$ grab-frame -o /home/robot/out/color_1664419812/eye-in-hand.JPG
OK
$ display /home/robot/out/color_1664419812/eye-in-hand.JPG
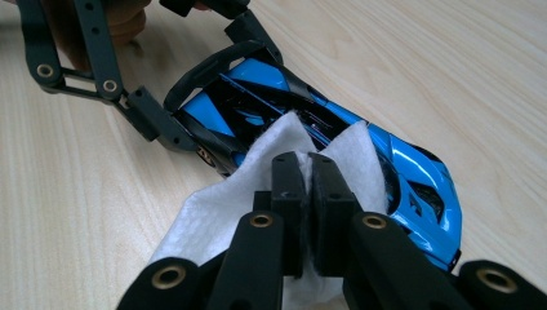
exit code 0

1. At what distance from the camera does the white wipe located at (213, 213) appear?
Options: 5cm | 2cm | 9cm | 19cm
9cm
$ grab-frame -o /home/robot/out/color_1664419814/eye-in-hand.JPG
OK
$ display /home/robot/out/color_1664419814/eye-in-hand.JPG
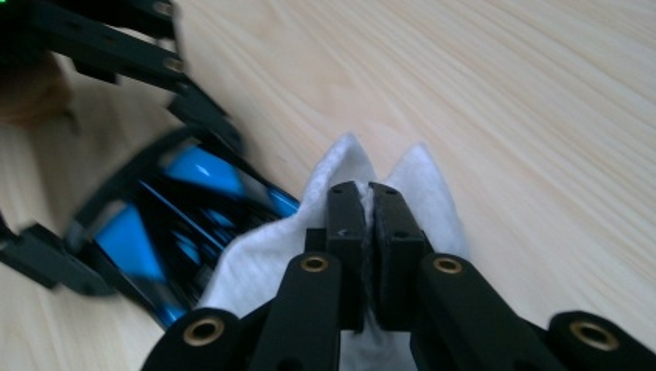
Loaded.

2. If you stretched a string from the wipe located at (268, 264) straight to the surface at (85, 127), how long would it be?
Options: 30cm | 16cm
16cm
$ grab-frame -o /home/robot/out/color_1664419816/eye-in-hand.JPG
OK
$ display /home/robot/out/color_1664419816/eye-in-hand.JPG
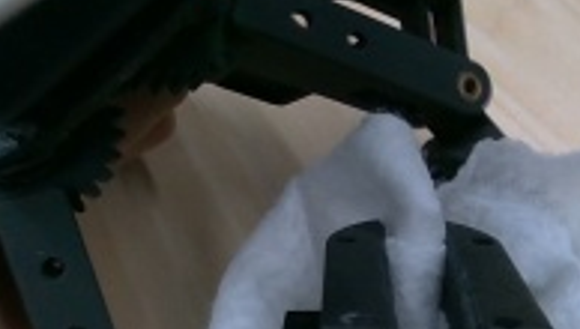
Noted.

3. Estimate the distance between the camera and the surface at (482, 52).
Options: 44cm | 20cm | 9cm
20cm
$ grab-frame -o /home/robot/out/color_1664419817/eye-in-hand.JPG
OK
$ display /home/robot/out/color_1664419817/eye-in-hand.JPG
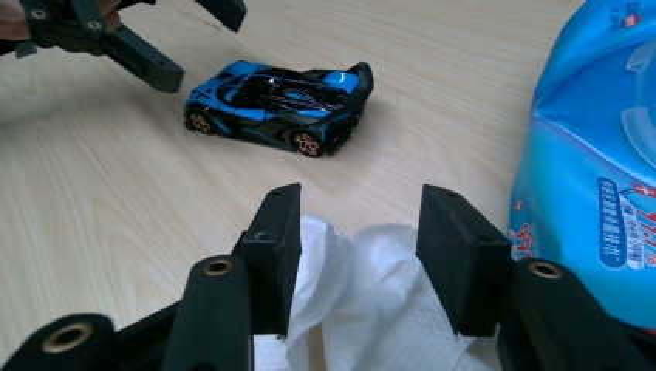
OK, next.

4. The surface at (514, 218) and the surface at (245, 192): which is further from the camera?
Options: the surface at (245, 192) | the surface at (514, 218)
the surface at (245, 192)
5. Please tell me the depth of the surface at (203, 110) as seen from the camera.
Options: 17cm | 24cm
24cm
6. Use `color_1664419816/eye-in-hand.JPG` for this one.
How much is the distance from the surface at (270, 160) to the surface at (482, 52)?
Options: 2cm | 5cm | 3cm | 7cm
7cm
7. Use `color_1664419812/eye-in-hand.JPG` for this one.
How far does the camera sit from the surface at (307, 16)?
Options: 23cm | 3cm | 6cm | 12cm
23cm
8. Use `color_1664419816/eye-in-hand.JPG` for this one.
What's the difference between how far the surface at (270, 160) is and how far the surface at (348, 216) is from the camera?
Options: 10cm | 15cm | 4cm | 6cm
10cm
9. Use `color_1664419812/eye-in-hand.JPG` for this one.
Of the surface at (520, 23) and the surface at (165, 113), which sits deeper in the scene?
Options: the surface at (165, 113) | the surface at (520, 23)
the surface at (520, 23)
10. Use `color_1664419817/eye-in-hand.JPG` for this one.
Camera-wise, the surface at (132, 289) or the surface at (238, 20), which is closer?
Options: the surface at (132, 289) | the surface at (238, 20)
the surface at (132, 289)
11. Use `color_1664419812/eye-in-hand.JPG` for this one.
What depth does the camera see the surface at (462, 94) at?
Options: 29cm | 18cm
18cm
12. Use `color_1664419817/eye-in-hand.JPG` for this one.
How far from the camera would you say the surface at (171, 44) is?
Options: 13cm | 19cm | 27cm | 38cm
38cm
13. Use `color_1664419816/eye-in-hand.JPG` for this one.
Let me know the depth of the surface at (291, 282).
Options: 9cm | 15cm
9cm
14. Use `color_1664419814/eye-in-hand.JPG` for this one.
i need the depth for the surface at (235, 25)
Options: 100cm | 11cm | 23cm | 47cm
23cm
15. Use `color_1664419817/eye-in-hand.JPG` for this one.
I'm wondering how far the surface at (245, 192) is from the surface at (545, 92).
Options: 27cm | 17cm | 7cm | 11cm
17cm
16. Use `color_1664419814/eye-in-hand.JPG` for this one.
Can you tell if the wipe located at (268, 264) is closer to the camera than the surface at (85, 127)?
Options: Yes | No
Yes
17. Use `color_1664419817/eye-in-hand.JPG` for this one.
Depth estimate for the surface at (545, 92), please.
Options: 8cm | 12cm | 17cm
17cm
